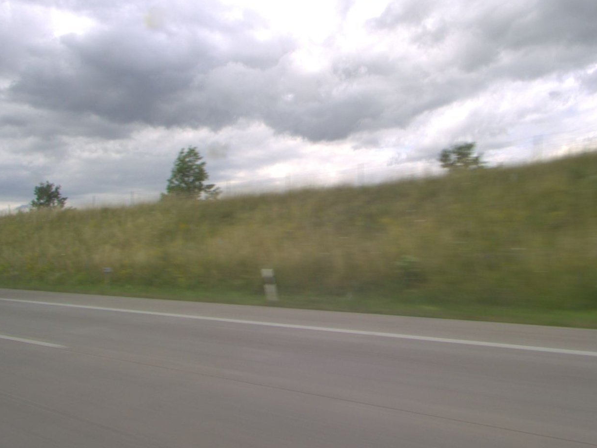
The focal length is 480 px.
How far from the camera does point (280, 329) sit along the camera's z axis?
9.74 m

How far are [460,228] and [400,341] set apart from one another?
10862 mm

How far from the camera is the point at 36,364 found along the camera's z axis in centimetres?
684

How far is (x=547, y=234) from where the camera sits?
16085 mm

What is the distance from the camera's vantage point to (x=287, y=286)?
18.2 metres

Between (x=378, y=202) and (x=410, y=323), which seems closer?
(x=410, y=323)

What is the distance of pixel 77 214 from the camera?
4200cm

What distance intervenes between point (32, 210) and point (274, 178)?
1144 inches

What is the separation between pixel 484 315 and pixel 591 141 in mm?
14916

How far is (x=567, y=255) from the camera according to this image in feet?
46.8

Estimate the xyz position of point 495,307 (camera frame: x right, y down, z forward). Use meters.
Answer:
(5.63, 2.27, 13.18)

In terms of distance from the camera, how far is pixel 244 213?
1160 inches

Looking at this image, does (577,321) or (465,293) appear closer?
(577,321)

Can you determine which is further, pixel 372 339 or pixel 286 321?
pixel 286 321

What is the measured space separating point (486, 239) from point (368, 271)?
454 cm

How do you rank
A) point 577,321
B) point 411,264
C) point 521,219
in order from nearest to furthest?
point 577,321, point 411,264, point 521,219

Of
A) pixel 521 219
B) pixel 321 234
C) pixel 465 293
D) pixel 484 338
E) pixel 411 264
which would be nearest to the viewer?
pixel 484 338

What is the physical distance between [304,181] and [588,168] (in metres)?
15.3

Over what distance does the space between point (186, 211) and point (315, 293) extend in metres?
17.7

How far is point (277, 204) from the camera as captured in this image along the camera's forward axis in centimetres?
2893

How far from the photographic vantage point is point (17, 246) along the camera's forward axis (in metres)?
38.3

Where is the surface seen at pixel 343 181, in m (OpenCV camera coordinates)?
(2.66, -2.33, 27.79)

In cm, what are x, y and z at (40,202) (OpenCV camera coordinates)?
(-3018, -237, 5895)
